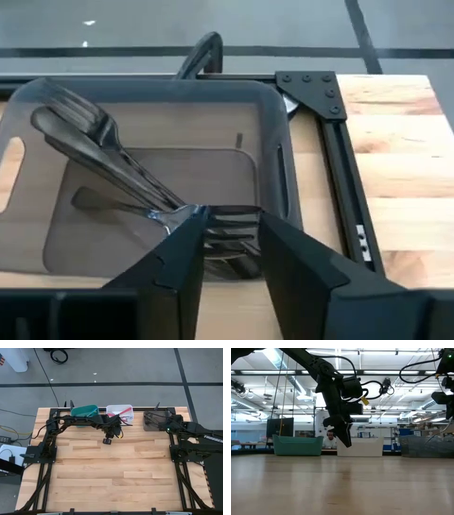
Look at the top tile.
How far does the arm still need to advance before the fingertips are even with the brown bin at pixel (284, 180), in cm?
13.9 centimetres
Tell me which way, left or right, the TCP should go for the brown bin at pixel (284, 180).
Right
